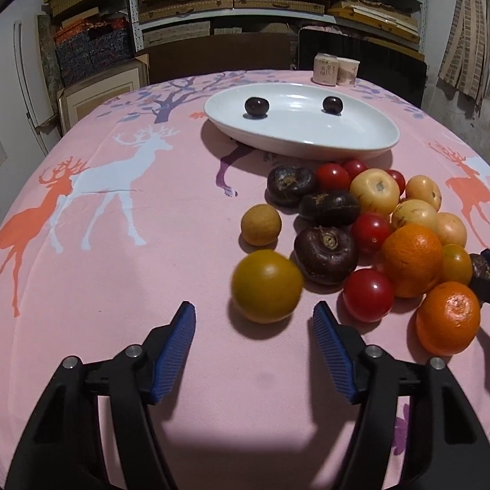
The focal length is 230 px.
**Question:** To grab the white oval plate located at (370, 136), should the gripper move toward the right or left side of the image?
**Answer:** right

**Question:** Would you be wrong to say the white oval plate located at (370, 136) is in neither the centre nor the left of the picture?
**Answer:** no

